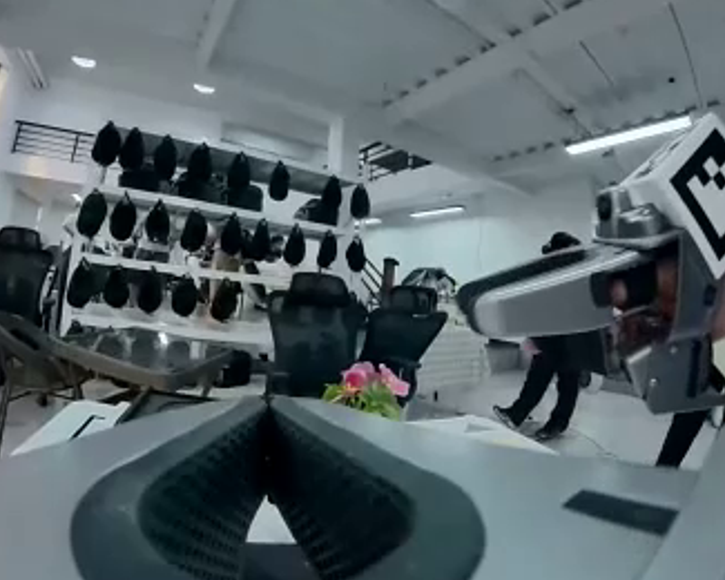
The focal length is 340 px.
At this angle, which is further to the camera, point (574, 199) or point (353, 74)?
point (574, 199)

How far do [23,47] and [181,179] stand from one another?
6.091 ft

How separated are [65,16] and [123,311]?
237.9 centimetres

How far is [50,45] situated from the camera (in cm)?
137.2

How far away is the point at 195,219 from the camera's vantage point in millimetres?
1752

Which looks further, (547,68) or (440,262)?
(440,262)

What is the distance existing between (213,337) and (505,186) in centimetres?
431.5

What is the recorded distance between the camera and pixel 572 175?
4.620m

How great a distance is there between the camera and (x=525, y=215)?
5063 mm

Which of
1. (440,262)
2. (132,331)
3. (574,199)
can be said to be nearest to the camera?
(132,331)

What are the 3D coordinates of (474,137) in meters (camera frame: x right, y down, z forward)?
(1.369, -1.712, 3.761)

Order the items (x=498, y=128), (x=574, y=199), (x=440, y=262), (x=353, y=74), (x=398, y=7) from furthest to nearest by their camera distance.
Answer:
1. (x=440, y=262)
2. (x=574, y=199)
3. (x=498, y=128)
4. (x=353, y=74)
5. (x=398, y=7)

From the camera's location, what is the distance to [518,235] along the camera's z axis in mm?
5127

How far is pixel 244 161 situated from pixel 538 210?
454.8cm

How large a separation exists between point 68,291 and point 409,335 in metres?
1.906

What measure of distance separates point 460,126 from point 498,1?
5.860 feet

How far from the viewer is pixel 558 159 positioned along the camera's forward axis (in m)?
3.789

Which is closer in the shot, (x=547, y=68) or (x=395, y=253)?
(x=547, y=68)

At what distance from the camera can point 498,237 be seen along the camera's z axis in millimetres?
5304

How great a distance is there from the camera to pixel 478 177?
13.878ft

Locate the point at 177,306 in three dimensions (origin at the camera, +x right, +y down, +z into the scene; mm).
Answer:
(-1052, 128, 1766)

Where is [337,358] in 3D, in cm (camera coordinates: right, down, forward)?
(-11.7, 34.8, 175.0)

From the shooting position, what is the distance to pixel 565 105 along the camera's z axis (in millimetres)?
2861
